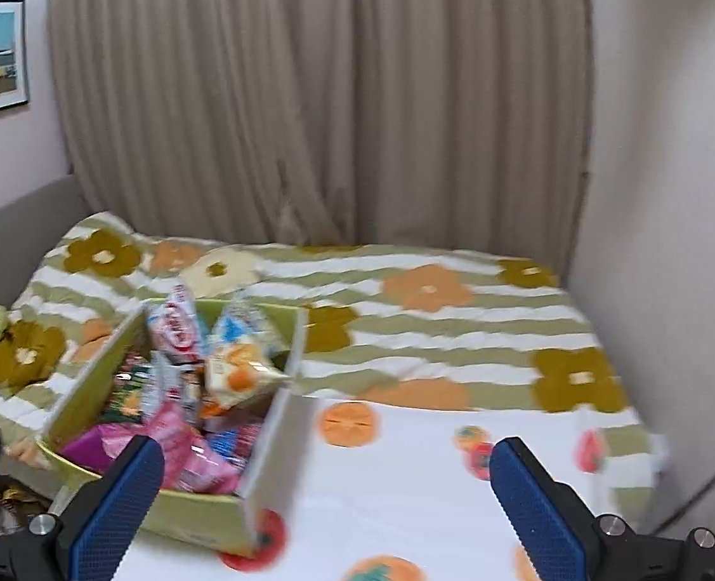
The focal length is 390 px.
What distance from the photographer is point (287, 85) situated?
1.232 meters

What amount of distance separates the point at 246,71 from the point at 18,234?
1034 mm

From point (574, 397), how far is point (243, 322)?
727 mm

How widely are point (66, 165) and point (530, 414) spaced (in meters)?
1.906

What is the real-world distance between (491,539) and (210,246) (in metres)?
1.431

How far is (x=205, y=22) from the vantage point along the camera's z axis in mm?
1140

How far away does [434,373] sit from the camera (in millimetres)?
862

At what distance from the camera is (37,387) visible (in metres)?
0.722

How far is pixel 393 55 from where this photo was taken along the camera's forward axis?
120.8cm

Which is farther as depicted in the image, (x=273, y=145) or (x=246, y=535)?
(x=273, y=145)

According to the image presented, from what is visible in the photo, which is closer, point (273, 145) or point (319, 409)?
point (319, 409)

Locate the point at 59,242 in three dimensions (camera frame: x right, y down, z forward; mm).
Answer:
(-1173, -226, 1215)

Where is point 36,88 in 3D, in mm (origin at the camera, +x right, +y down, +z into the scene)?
(-1316, -922, 1063)

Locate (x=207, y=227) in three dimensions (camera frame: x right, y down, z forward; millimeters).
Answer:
(-652, -291, 1618)

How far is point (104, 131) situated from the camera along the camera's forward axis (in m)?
1.313

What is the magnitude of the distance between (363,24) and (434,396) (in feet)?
4.141

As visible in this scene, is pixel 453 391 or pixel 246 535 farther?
pixel 453 391

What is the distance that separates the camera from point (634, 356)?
952mm

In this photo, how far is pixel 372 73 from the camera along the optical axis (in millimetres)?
1272

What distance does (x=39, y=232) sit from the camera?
1.122 m

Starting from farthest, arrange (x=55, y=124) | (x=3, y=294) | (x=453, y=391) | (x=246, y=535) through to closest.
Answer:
(x=55, y=124) → (x=3, y=294) → (x=453, y=391) → (x=246, y=535)

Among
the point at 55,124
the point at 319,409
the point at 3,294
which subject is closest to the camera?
the point at 319,409

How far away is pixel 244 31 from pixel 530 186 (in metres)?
1.224
